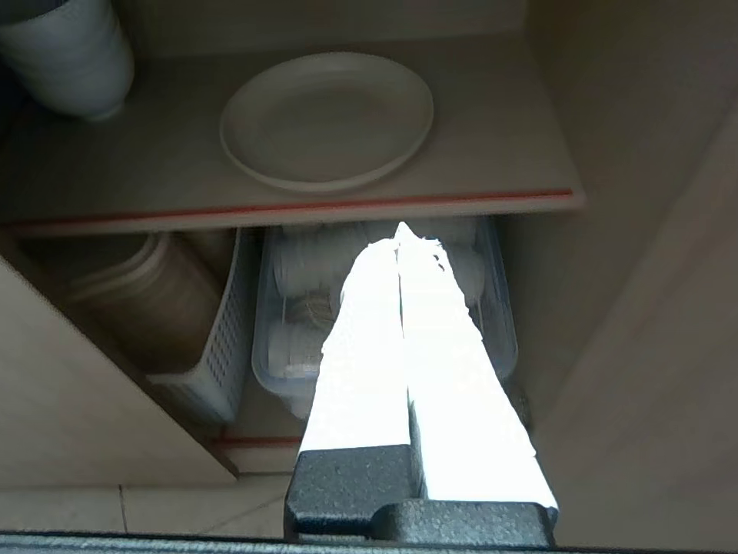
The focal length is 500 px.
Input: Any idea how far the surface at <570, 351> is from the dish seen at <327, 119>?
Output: 32.2 centimetres
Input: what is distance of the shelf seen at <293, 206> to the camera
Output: 42.9 centimetres
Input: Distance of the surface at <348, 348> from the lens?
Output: 8.9 centimetres
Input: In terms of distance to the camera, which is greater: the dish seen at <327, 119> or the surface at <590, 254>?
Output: the dish seen at <327, 119>
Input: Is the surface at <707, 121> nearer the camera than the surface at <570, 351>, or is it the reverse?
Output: the surface at <707, 121>
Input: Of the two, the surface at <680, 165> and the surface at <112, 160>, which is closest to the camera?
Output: the surface at <680, 165>
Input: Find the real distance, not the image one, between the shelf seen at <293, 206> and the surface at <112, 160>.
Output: 20.4 centimetres
